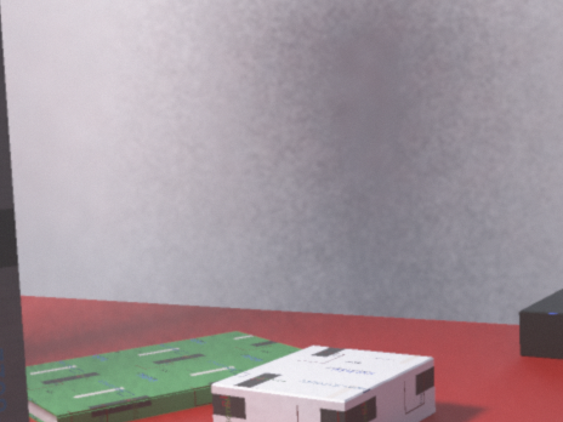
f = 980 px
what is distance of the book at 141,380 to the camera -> ~53.8 cm
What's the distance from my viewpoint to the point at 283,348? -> ~60.4 cm
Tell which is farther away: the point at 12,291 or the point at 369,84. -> The point at 369,84
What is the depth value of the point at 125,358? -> ~59.6 cm
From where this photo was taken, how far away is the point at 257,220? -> ~105.8 cm
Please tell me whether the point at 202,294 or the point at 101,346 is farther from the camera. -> The point at 202,294
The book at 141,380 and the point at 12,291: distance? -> ~21.3 cm
